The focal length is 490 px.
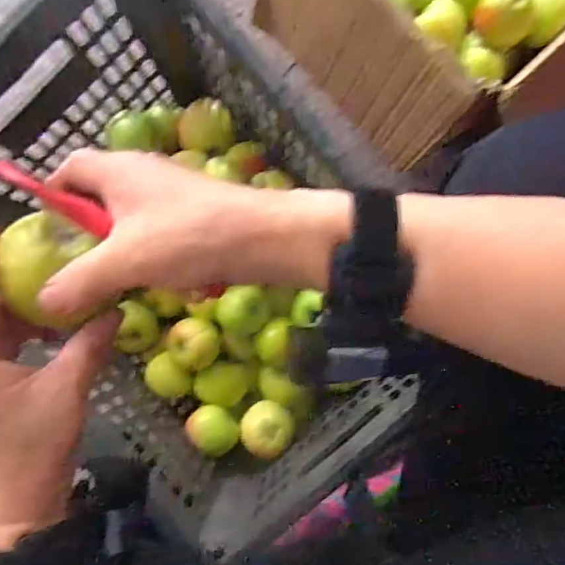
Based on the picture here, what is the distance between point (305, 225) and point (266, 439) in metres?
0.42

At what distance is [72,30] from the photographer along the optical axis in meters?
0.50

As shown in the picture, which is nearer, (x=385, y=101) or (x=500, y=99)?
(x=500, y=99)

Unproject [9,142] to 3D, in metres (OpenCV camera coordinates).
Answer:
(-0.289, -0.140, 0.541)

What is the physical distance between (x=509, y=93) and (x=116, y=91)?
43.3cm

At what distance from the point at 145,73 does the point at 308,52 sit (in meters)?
0.20

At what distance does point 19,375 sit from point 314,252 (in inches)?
6.07

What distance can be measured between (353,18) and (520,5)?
6.89 inches

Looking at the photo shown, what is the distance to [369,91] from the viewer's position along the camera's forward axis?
0.62 metres

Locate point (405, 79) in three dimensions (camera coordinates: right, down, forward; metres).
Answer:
(0.136, -0.214, 0.579)

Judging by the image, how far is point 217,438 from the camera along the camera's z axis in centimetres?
58.3

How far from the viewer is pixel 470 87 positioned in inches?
20.87

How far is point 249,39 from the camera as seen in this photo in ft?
2.52

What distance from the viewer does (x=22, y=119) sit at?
0.54m

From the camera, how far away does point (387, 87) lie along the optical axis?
0.60 metres

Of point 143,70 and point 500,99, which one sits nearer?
point 500,99

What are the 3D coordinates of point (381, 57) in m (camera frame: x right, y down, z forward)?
(0.110, -0.240, 0.586)

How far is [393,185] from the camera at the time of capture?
66.5cm

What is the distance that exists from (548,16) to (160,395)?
2.111 ft

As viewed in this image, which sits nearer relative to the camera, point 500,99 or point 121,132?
point 500,99

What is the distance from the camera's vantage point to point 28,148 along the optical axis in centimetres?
56.7

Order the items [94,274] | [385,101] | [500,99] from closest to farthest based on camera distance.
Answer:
1. [94,274]
2. [500,99]
3. [385,101]

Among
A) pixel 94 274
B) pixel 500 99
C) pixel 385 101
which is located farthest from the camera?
pixel 385 101
